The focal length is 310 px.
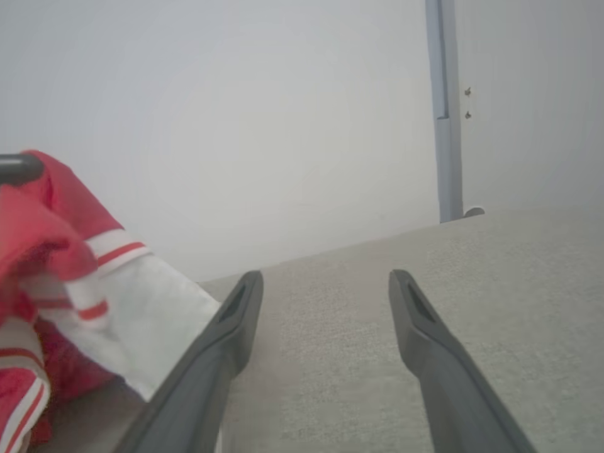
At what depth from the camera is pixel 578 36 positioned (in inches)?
19.66

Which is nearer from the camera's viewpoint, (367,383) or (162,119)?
(367,383)

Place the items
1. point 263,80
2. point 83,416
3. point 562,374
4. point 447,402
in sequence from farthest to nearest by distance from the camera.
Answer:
point 263,80
point 83,416
point 562,374
point 447,402

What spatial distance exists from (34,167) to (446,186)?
1.868 feet

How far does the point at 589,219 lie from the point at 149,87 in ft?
1.935

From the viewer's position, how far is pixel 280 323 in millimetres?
289

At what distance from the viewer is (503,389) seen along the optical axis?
18.2 cm

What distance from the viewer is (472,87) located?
1.730 feet

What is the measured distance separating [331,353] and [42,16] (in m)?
0.568

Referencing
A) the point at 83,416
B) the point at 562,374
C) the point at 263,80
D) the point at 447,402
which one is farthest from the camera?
the point at 263,80

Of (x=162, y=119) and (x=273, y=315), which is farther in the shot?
(x=162, y=119)

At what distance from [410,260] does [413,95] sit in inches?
11.63

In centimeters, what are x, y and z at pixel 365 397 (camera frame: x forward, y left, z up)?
(20.4, -4.2, -11.3)

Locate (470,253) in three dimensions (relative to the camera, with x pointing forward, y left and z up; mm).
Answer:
(309, -171, -28)

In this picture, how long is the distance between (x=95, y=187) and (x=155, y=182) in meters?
0.095

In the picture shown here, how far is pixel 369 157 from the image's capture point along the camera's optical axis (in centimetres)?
51.8

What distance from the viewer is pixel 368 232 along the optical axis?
57.0 cm

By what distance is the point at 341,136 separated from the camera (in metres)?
0.502

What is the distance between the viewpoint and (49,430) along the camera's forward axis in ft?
0.769

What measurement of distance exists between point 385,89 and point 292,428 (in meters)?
0.463

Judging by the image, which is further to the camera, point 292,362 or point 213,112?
point 213,112

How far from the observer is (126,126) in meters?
0.480

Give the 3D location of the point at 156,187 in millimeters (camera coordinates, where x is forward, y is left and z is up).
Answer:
(519, 238, 63)
